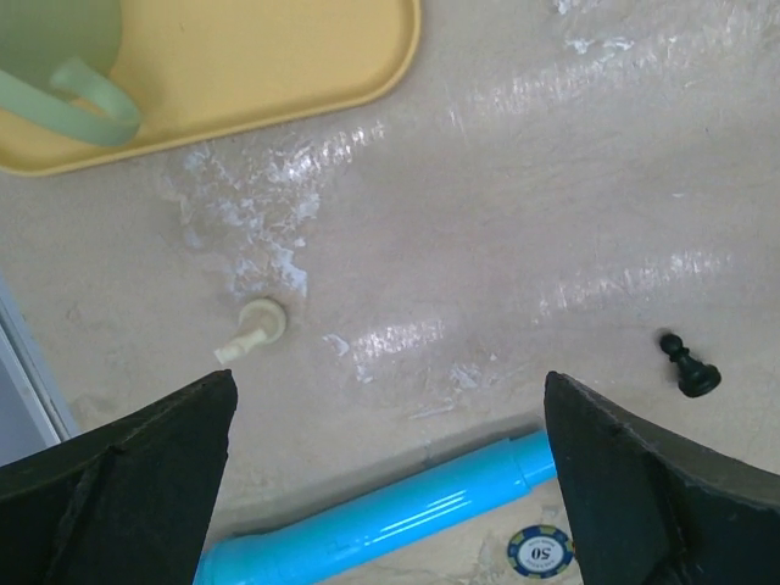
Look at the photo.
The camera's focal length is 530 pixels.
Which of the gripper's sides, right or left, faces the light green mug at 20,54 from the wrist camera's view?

left

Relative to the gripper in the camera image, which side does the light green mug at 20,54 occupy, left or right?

left

